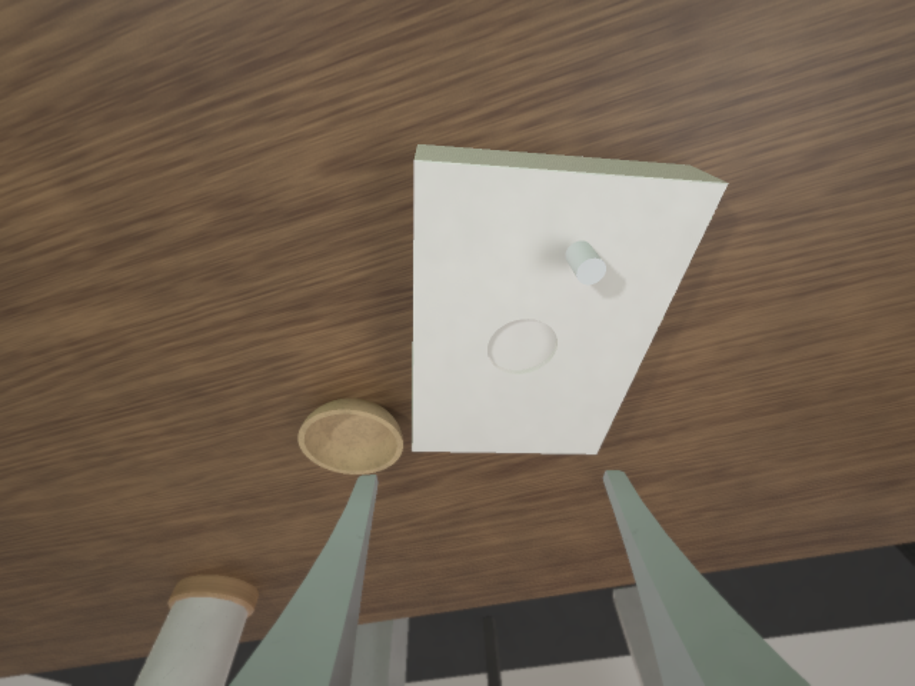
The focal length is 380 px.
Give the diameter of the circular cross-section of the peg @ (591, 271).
~1.2 centimetres
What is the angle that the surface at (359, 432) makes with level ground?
~0°
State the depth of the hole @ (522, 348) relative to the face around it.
~0.3 centimetres
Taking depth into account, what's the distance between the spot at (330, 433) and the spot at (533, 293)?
~18.8 centimetres
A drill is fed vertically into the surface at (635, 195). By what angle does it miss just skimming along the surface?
~90°
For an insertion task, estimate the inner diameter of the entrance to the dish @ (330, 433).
~6.3 centimetres
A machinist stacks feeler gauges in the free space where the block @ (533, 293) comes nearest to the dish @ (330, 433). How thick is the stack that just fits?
~0.8 centimetres
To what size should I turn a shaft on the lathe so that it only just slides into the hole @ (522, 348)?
~3.7 centimetres
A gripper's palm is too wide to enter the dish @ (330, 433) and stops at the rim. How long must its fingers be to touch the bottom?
~1.6 centimetres
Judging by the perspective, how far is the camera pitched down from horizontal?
~52°
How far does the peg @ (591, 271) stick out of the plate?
~1.8 centimetres
